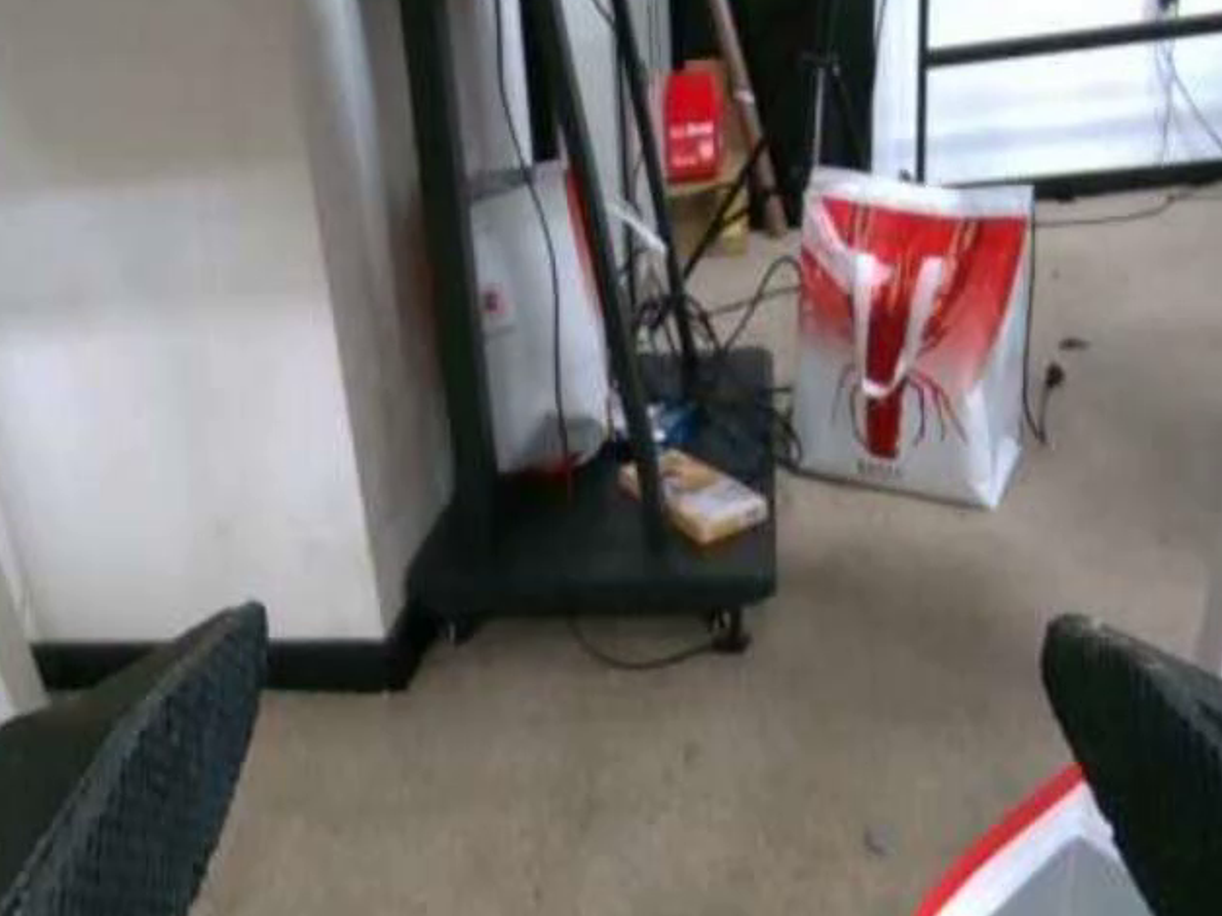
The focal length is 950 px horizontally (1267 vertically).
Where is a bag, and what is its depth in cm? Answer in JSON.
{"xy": [915, 271], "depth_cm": 119.3}
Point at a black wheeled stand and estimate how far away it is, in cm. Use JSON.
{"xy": [525, 544], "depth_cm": 112.6}
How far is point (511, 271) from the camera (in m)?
1.10
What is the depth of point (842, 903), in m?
0.75
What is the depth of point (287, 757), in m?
0.99
